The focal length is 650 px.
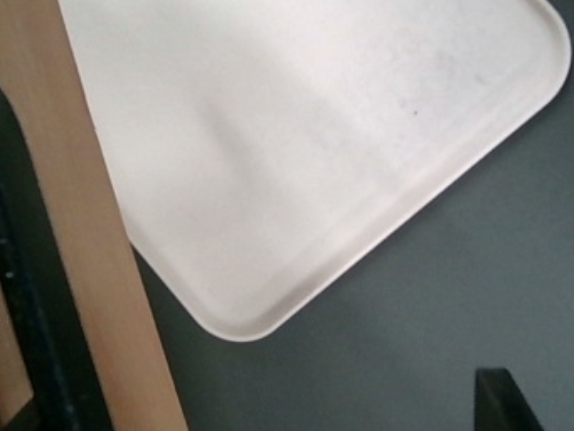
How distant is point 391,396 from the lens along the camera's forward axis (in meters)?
0.395

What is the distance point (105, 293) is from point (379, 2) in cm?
23.2

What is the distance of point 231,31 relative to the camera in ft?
1.231

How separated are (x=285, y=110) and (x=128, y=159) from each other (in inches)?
4.05

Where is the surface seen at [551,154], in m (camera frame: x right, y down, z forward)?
(0.146, -0.034, 0.349)

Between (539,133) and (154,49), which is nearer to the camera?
(539,133)

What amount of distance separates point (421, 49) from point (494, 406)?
0.882 ft

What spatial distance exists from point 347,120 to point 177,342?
176 mm

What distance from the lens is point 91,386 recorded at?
127 mm

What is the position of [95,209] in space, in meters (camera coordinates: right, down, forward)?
(-0.063, -0.002, 0.216)

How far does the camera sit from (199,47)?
0.381 metres

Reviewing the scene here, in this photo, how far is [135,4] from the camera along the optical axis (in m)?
0.385

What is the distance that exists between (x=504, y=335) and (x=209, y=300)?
0.578ft

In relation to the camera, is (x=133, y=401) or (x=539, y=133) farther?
(x=539, y=133)

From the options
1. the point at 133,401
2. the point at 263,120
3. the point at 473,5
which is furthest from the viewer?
the point at 263,120

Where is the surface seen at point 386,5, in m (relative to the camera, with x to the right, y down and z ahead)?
(0.056, -0.118, 0.353)

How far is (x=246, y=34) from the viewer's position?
0.374m

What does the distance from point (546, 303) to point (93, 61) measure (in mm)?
304

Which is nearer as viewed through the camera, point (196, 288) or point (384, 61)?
point (384, 61)

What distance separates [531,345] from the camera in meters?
0.371

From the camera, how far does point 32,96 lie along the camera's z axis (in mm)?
200

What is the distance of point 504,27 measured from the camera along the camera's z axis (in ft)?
1.120

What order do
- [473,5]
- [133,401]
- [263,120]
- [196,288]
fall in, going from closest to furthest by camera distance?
[133,401], [473,5], [263,120], [196,288]
